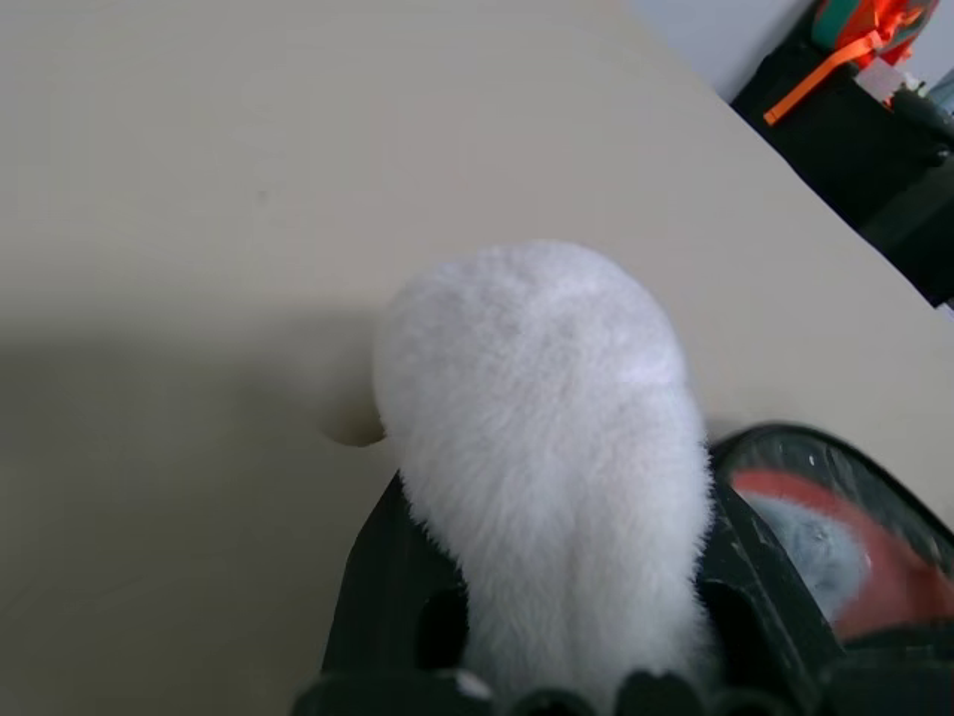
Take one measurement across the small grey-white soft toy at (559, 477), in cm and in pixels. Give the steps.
Physical size ~ 3.4 cm
Opposite edges: (423, 522), (702, 432)
Apparent size = sqrt((702 - 423)**2 + (522 - 432)**2) = 293 px
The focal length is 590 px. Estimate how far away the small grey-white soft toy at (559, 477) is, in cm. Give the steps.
Depth = focal length * physical size / apparent size = 590 * 3.4 / 293 = 6.8 cm
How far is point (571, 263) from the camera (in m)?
0.077
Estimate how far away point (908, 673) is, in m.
0.052
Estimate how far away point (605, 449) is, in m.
0.062
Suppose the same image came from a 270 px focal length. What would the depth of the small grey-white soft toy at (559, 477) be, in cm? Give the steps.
Depth = focal length * physical size / apparent size = 270 * 3.4 / 293 = 3.1 cm
